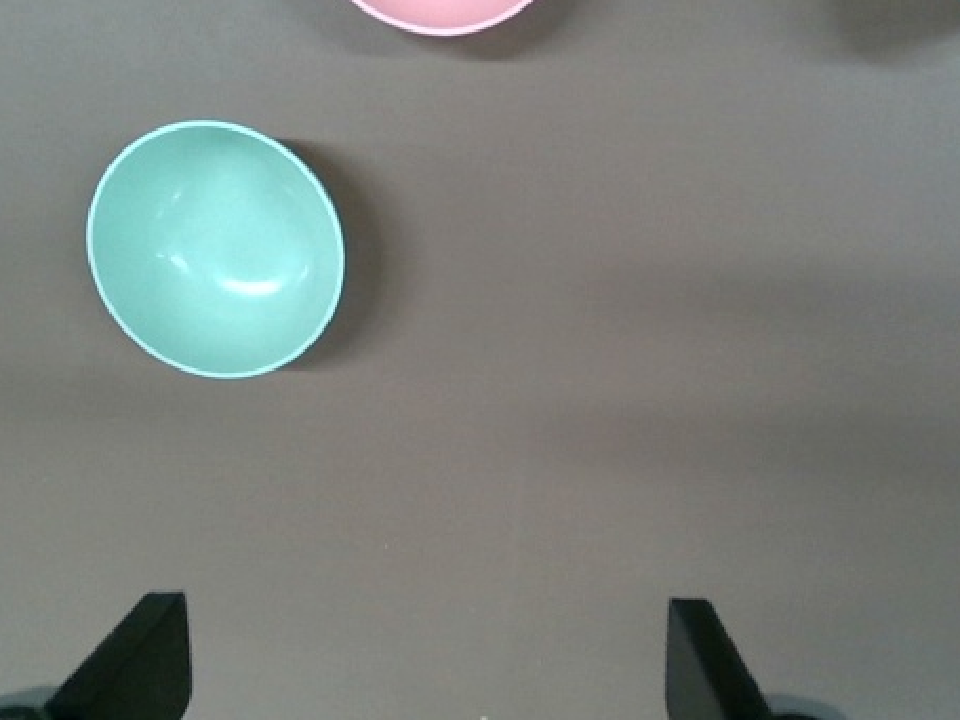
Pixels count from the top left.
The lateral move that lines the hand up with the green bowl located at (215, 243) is 14 centimeters left.
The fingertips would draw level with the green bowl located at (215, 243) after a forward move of 31 centimeters.
